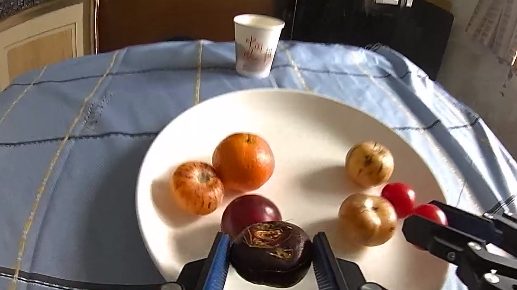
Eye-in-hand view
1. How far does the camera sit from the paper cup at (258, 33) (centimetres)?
33 centimetres
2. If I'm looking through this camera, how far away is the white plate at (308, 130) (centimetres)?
28 centimetres
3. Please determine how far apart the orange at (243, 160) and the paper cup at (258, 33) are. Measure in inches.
9 inches
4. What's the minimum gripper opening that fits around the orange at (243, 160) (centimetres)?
4 centimetres
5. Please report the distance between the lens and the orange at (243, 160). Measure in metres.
0.19 metres
